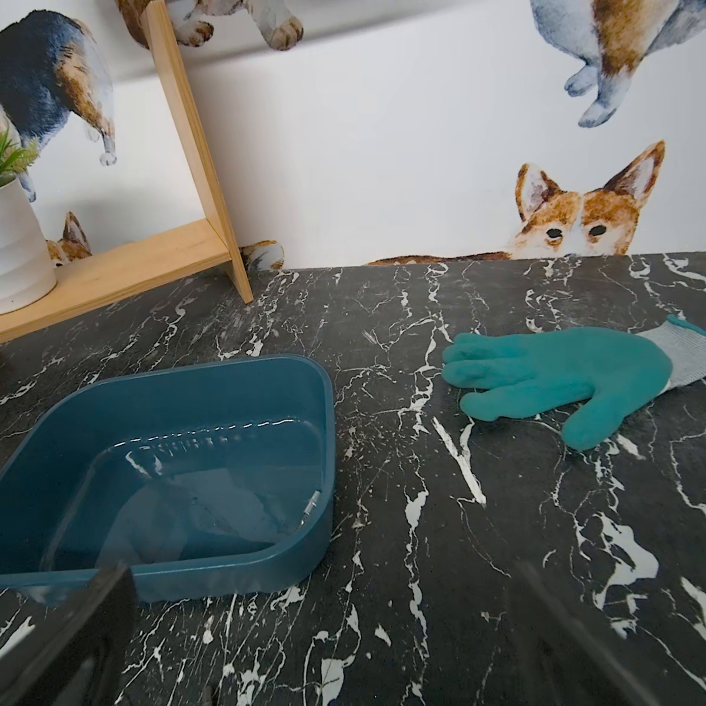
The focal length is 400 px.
Operator: Tool tip moves 0.6 m along its heading. Still short of the glove at [537, 371] afterwards? Format: JSON
Robot: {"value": false}
Operator: Should you shift left or right to be lined up with the glove at [537, 371]? Format: JSON
Robot: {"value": "right"}
